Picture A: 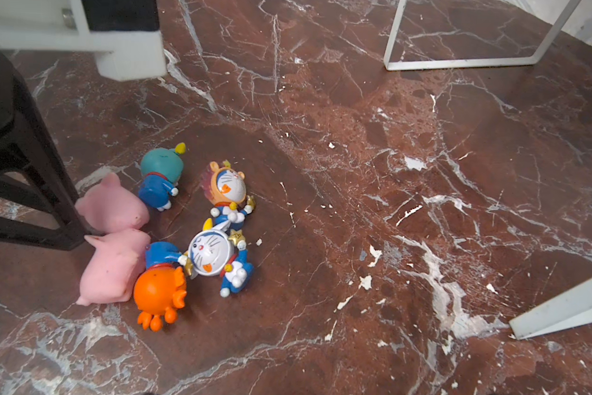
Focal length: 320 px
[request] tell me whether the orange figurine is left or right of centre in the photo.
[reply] left
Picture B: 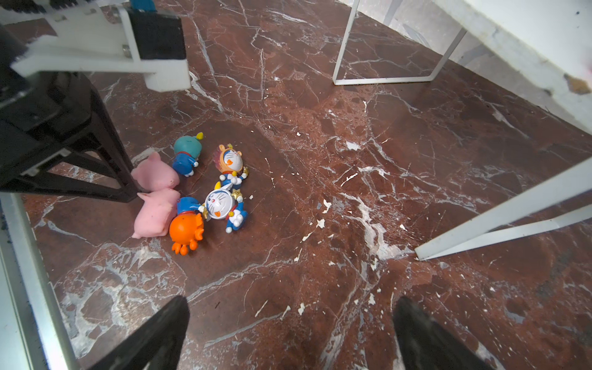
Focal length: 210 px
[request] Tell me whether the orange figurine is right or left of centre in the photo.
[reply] left
